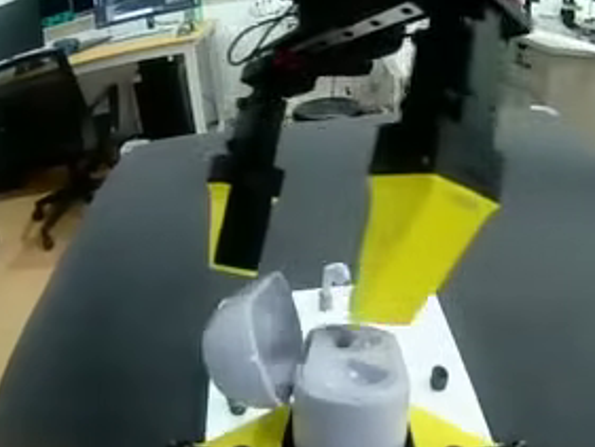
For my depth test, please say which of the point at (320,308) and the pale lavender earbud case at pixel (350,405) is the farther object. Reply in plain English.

The point at (320,308) is farther.

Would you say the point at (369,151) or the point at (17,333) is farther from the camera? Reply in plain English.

The point at (17,333) is farther.

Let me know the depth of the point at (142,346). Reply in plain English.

About 0.306 metres from the camera.

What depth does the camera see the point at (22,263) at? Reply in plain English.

1.753 metres or so.

